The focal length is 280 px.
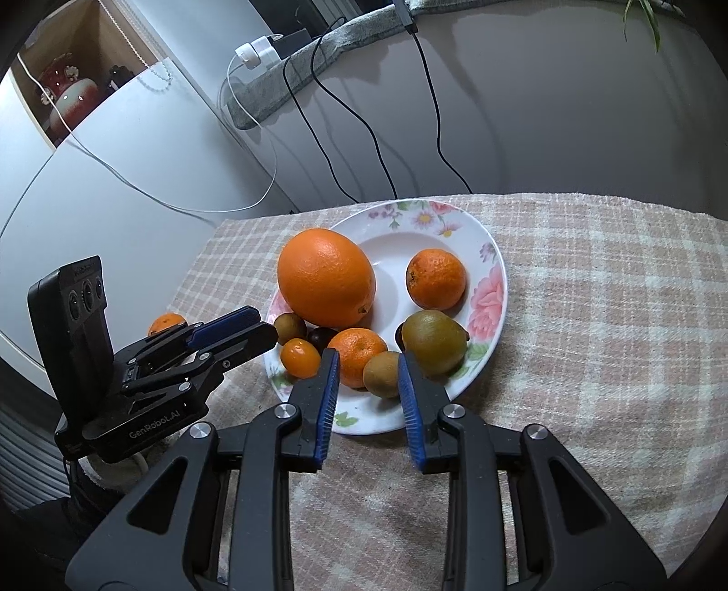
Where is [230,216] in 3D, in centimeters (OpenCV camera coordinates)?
(-29.5, -15.4, 54.6)

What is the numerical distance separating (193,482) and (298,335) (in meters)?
0.143

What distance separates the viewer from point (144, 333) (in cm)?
40.2

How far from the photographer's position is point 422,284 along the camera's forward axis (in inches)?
6.38

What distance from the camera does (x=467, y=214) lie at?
17.9 centimetres

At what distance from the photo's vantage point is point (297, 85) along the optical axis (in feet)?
1.176

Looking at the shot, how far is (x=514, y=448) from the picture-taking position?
0.064 meters

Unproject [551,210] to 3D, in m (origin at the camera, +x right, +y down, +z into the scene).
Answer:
(0.151, -0.063, 0.187)

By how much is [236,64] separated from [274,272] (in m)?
0.540

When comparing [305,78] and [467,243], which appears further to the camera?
[305,78]

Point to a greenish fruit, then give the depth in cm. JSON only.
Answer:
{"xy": [434, 341], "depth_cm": 12.7}

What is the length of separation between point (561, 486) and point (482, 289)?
0.119m

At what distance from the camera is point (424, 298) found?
0.164 m

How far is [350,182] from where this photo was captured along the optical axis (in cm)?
53.9

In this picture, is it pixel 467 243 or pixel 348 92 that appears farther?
pixel 348 92

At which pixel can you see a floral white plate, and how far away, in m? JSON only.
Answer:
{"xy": [489, 254], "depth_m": 0.156}

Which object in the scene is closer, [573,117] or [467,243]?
[467,243]

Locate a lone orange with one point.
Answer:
(166, 324)

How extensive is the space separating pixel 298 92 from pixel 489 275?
43.1 centimetres

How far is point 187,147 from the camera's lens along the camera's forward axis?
43.1 cm
